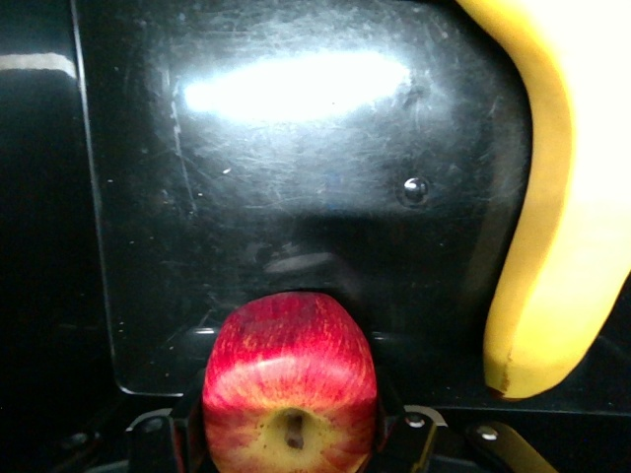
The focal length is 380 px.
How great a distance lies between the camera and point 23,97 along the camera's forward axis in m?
0.150

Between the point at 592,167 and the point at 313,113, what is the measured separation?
4.16 inches

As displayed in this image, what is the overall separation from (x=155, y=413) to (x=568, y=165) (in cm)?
16.1

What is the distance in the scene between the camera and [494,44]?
154 mm

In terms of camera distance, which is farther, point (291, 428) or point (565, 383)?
point (565, 383)

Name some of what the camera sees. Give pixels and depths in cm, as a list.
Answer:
- apple [290,379]: 12.0 cm
- box [296,197]: 17.3 cm

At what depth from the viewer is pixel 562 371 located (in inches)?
5.99

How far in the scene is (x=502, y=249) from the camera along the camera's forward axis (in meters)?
0.172

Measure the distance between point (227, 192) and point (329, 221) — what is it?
0.048 m

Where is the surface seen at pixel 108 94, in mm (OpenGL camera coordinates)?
(-93, 65, -168)

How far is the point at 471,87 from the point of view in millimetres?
158

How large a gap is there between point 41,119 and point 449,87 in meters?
0.169

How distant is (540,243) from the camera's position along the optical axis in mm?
143

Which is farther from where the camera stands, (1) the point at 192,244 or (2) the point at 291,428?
(1) the point at 192,244

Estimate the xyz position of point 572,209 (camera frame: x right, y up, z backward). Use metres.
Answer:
(0.088, 0.011, -0.132)

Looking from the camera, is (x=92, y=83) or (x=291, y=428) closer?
(x=291, y=428)

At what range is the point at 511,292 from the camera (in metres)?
0.155

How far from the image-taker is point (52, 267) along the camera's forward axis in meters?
0.161
